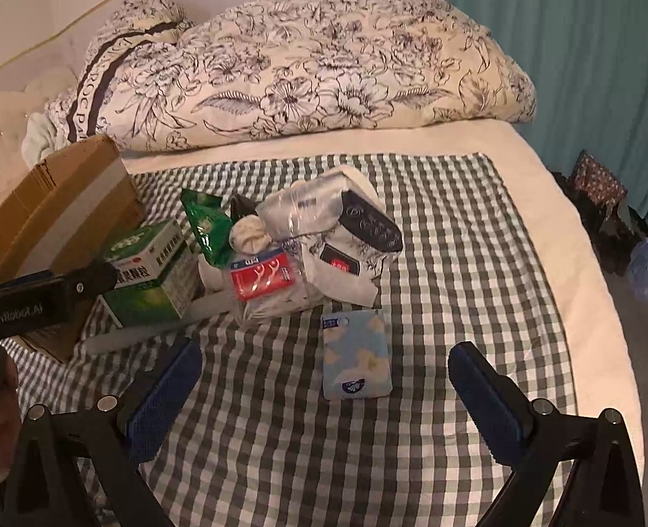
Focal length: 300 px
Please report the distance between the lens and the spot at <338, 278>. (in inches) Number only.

9.8

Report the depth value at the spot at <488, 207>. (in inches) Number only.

13.0

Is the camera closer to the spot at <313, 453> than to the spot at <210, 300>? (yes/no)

yes

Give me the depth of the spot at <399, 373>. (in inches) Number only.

9.0

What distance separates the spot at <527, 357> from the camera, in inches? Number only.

8.1

